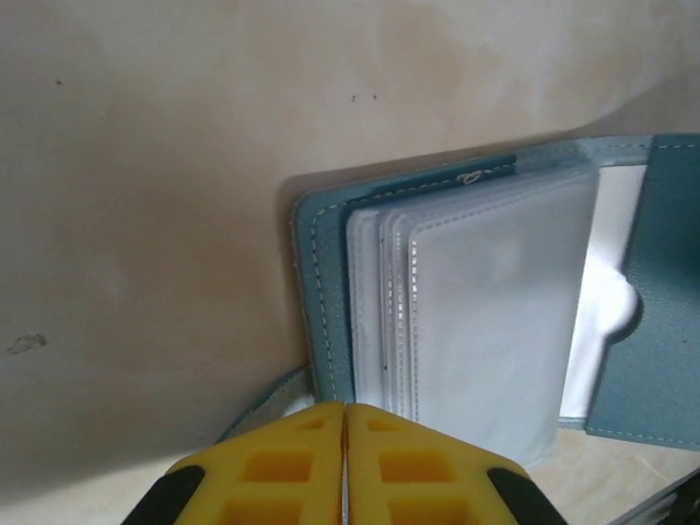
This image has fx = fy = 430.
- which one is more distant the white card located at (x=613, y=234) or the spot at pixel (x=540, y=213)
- The white card located at (x=613, y=234).
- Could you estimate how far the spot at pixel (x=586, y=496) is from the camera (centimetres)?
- 21.1 centimetres.
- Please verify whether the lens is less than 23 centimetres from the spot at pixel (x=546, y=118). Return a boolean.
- True
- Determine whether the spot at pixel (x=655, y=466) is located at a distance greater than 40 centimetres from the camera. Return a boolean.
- False
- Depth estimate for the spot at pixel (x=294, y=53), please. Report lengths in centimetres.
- 7.5 centimetres.
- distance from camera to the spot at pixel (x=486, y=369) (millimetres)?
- 112 millimetres.
